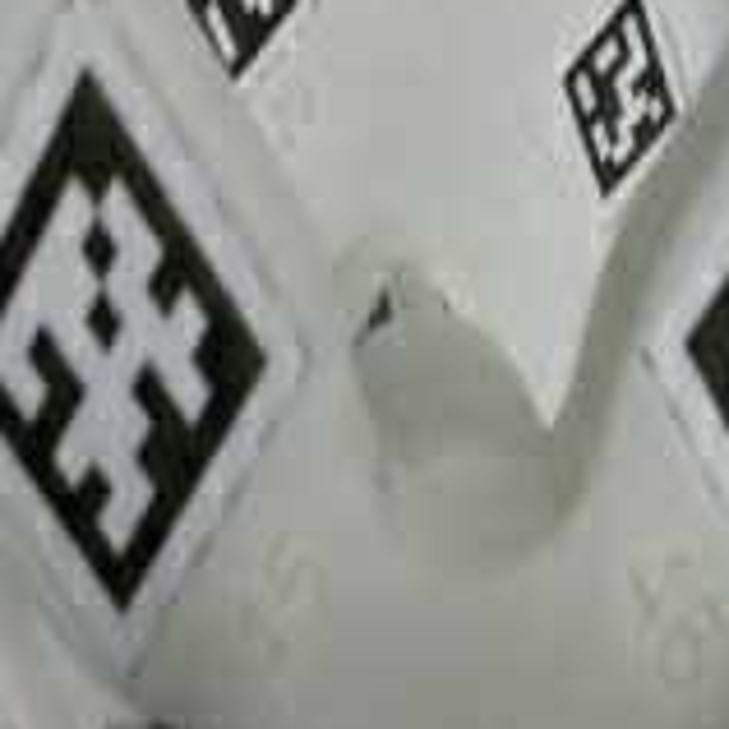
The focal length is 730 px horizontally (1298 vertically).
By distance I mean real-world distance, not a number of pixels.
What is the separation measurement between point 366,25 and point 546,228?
0.048m

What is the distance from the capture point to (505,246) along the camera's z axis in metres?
0.168

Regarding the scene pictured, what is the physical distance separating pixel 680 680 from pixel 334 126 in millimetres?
119

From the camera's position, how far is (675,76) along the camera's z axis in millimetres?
166

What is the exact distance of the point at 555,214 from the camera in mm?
166

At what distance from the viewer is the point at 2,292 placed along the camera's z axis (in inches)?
2.09

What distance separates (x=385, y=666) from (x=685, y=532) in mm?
25

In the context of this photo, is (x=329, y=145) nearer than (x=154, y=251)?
No

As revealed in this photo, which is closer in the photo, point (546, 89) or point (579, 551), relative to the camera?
point (579, 551)

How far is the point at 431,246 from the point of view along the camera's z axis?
0.568 feet

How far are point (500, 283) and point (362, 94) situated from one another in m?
0.040

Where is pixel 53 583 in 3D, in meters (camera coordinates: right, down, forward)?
(-0.024, 0.009, 0.058)

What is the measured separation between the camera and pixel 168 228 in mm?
52

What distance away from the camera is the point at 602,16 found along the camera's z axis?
0.164 meters

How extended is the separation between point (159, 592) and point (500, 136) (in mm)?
127

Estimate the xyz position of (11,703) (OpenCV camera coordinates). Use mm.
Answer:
(-80, 43, 172)

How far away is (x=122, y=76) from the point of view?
0.165 ft

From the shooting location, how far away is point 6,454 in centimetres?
5.6

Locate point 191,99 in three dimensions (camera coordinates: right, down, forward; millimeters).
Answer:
(-12, -10, 51)

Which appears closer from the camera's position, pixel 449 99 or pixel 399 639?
pixel 399 639

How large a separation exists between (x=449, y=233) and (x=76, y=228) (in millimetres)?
128
